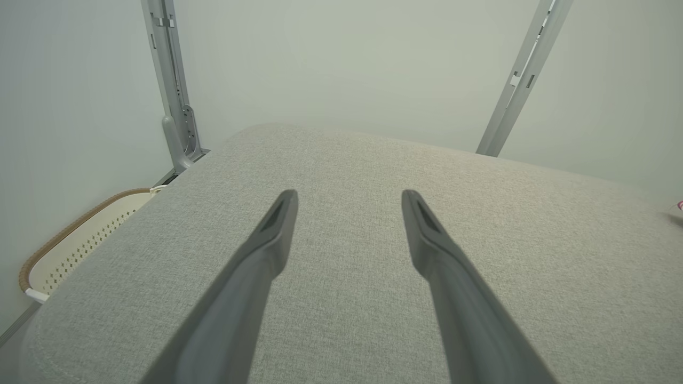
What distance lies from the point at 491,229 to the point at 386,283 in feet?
0.527

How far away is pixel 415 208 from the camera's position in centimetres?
9.2

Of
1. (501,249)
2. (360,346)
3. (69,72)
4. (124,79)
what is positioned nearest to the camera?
(360,346)

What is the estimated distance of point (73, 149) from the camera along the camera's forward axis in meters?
0.477

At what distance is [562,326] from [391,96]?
2.186 feet

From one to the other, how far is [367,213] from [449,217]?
4.02 inches

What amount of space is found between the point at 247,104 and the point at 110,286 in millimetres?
723

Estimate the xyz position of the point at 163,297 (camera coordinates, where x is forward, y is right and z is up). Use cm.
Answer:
(21.4, -15.0, -9.6)

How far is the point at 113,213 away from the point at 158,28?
19.19 inches

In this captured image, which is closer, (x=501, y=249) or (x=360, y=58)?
(x=501, y=249)

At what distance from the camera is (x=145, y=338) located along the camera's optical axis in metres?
0.190

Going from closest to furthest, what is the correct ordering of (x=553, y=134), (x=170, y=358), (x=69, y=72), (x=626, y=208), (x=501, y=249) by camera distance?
1. (x=170, y=358)
2. (x=501, y=249)
3. (x=626, y=208)
4. (x=69, y=72)
5. (x=553, y=134)

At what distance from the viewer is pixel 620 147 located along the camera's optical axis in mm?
740

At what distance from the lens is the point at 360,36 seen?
0.692 meters

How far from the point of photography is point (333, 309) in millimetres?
221

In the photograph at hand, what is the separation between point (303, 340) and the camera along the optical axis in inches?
7.99

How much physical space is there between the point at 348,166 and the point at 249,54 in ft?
1.889

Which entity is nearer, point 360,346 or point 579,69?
point 360,346

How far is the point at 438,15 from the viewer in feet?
2.103

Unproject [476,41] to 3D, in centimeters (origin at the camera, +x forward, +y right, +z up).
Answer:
(65.9, 34.8, 36.6)

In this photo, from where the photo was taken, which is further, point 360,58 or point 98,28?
point 360,58

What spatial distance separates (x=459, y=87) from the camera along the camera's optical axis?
2.384 feet

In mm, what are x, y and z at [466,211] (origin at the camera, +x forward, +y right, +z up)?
(335, 161, -36)
